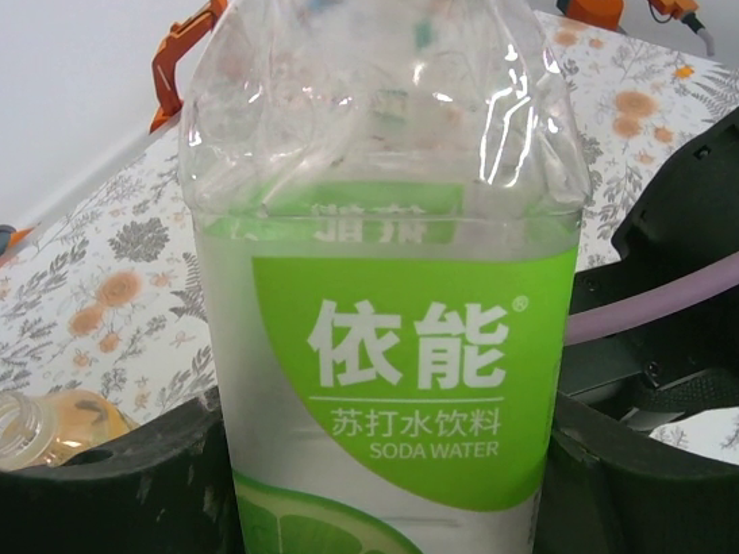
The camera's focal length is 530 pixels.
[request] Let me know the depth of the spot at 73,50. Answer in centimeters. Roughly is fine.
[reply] 56 centimeters
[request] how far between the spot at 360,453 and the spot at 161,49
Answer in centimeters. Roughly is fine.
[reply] 68 centimeters
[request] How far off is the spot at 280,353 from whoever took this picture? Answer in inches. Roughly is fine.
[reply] 3 inches
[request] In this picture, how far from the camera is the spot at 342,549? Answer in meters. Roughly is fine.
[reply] 0.08 meters
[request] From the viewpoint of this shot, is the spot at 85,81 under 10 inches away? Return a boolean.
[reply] false
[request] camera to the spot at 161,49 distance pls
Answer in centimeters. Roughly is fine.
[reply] 64 centimeters
